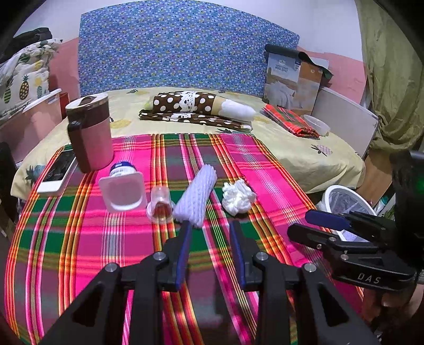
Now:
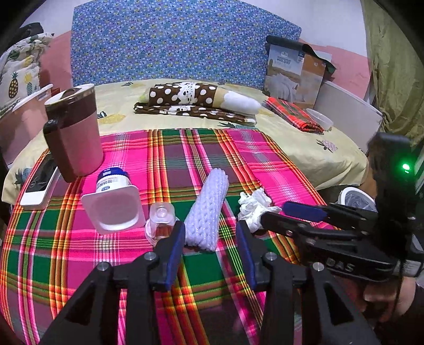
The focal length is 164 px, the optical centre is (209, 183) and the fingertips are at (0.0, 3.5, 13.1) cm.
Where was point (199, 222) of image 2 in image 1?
[189, 203]
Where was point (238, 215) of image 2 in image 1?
[222, 201]
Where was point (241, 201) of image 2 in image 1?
[224, 189]
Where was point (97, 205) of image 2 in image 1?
[109, 188]
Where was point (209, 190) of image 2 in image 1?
[198, 180]
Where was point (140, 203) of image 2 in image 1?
[144, 190]
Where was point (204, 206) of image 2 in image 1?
[194, 191]
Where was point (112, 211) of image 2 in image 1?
[120, 194]
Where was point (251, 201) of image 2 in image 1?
[232, 188]
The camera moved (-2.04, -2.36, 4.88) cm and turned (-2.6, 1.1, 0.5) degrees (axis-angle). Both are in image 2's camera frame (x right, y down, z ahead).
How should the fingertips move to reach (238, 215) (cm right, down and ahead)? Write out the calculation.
In image 1: (222, 201)
Lens distortion: small
Corrected for the turn = (222, 201) rotated by (2.6, -1.1, -0.5) degrees = (219, 193)
Parallax in y = 193 - 215 = -22 px
Pixels from centre = 193 - 183 = 10 px
Depth = (focal length × move down - pixels from centre × move ahead) / parallax = (164 × (-2.36) - 10 × 4.88) / (-22) = (-387.04 - 48.8) / (-22) = -435.84 / (-22) = 19.8 cm
Right of the camera = (x - centre x) × depth / focal length = (238 - 209) × 19.8 / 164 = 3.5 cm
Down from the camera = (y - centre y) × depth / focal length = (215 - 183) × 19.8 / 164 = 3.9 cm
Offset = (right, down, depth) - fingertips = (3.5, 3.9, 19.8) - (0.0, 3.5, 13.1) = (3.5, 0.4, 6.7) cm
Between the fingers? no
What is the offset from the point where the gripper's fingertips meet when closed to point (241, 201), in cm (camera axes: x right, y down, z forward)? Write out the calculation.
In image 1: (224, 189)
Lens distortion: small
Corrected for the turn = (224, 189) rotated by (2.6, -1.1, -0.5) degrees = (221, 181)
Parallax in x = 221 - 241 = -20 px
Pixels from centre = 221 - 209 = 12 px
Depth = (focal length × move right - pixels from centre × move ahead) / parallax = (164 × (-2.04) - 12 × 4.88) / (-20) = (-334.56 - 58.56) / (-20) = -393.12 / (-20) = 19.7 cm
Right of the camera = (x - centre x) × depth / focal length = (241 - 209) × 19.7 / 164 = 3.8 cm
Down from the camera = (y - centre y) × depth / focal length = (201 - 183) × 19.7 / 164 = 2.2 cm
Offset = (right, down, depth) - fingertips = (3.8, 2.2, 19.7) - (0.0, 3.5, 13.1) = (3.8, -1.3, 6.6) cm
Between the fingers? no
